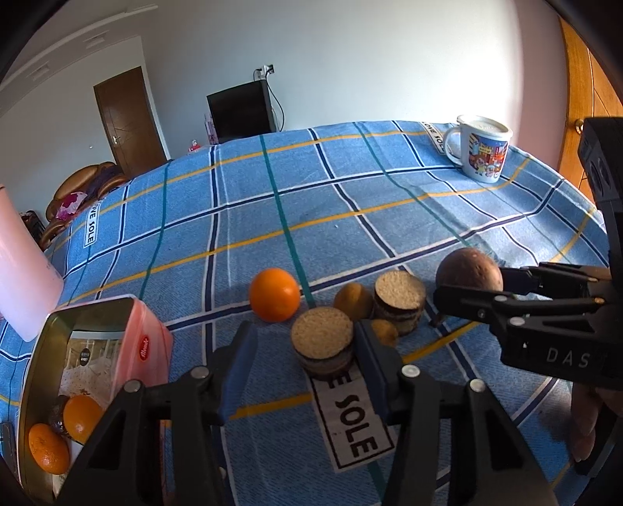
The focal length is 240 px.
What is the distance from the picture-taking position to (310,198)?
276 mm

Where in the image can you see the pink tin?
(97, 373)

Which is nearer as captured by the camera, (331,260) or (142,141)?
(331,260)

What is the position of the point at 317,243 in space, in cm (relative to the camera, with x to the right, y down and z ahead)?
(1.2, -2.1, 21.7)

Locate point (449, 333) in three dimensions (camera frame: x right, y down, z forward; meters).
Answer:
(0.098, 0.045, 0.134)

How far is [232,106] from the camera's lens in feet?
4.640

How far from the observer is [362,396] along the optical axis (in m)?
0.117

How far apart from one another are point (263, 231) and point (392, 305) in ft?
0.518

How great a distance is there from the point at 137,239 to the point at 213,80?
225.5 cm

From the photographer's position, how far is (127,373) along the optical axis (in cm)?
9.5

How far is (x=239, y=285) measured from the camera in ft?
0.617

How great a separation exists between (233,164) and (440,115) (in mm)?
1042

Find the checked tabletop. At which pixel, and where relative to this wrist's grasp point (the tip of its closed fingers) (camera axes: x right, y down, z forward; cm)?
(350,202), offset (5.1, -10.6, 12.6)

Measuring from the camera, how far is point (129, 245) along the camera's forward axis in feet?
0.851

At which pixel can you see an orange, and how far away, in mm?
[274, 294], 147 mm

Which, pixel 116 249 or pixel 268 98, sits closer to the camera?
pixel 116 249

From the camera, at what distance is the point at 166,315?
0.566ft

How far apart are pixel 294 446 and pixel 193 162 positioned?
1.186ft

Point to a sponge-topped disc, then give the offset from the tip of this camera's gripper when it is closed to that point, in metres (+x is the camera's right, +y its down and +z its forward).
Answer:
[322, 343], offset (0.009, 0.004, -0.014)

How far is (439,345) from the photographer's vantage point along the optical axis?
130mm

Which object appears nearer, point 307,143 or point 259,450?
point 259,450
